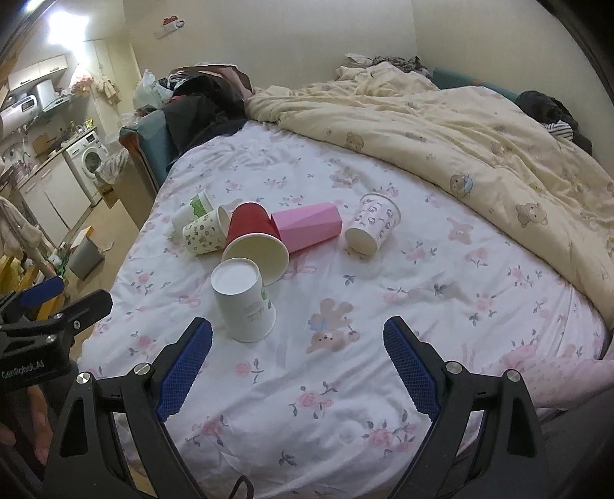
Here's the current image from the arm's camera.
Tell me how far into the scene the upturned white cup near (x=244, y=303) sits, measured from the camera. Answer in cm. 22.8 cm
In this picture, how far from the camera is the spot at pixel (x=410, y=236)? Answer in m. 0.333 m
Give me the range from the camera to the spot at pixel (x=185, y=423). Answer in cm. 18.0 cm
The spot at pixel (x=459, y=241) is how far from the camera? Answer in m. 0.304 m
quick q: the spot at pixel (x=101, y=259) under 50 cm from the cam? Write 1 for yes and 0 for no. 0
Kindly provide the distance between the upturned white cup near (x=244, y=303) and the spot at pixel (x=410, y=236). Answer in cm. 26.0 cm
